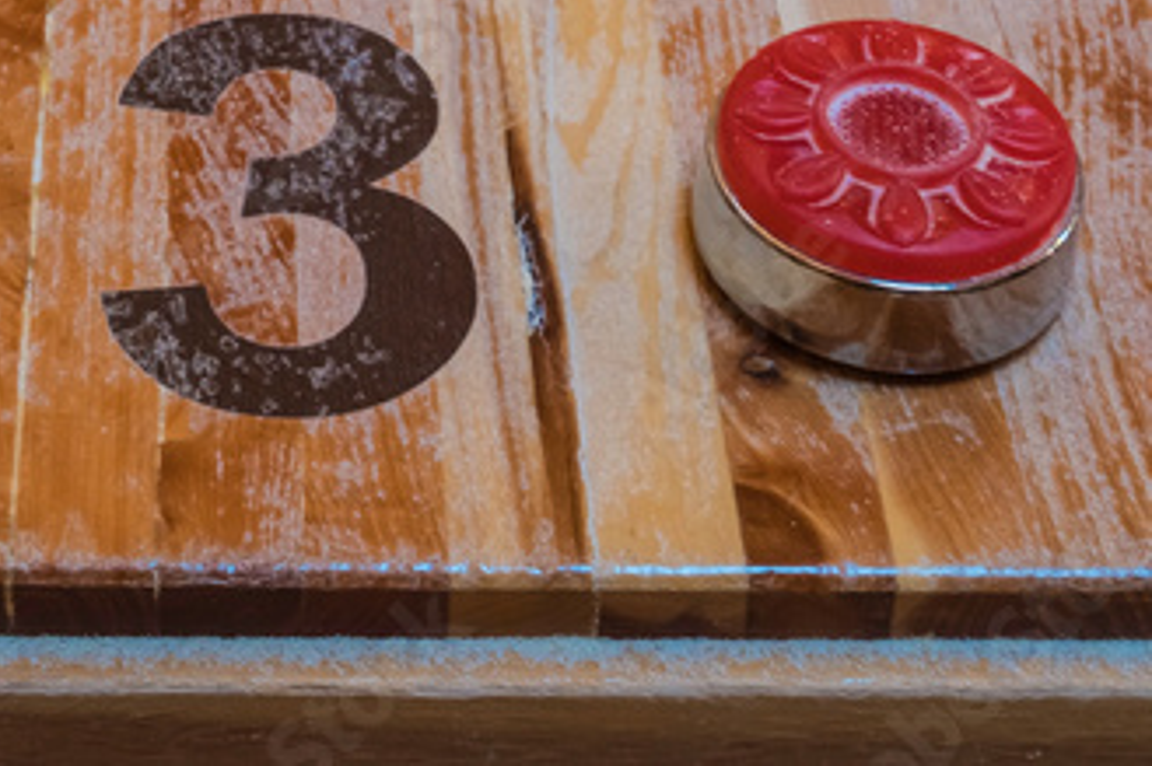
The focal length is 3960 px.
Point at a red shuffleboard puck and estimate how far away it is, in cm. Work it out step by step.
Location: (891, 197)
Edges: (709, 134), (1069, 260)
Span in the image = sqrt((1069 - 709)**2 + (260 - 134)**2) = 381 px
Real span ~ 5.7 cm
Depth = focal length * real span / span in the image = 3960 * 5.7 / 381 = 59.2 cm
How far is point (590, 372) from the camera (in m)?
0.601
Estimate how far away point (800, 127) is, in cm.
59.6
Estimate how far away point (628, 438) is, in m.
0.592
